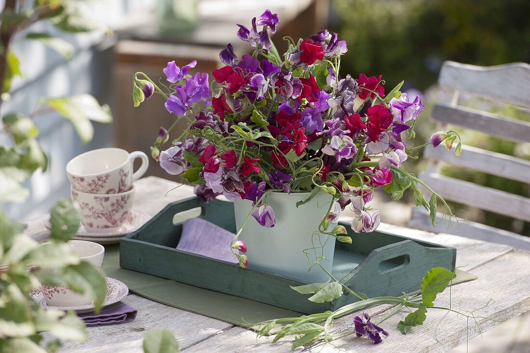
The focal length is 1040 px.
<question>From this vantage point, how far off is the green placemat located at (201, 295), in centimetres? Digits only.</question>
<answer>139.1</answer>
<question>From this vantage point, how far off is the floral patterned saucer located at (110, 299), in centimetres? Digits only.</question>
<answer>133.2</answer>
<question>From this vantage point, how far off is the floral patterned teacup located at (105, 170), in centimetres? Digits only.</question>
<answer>166.8</answer>
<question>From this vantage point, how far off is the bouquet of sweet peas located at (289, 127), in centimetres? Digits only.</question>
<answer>129.3</answer>
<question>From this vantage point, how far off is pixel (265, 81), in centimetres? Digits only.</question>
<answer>130.0</answer>
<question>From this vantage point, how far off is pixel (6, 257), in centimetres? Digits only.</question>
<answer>96.3</answer>
